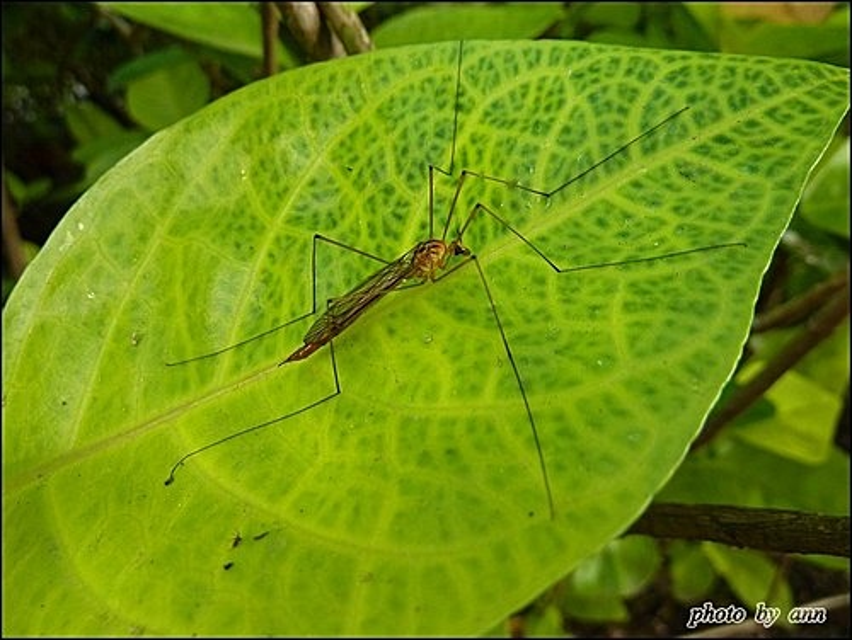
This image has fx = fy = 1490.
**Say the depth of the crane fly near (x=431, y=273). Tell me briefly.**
Looks like 13.6 cm.

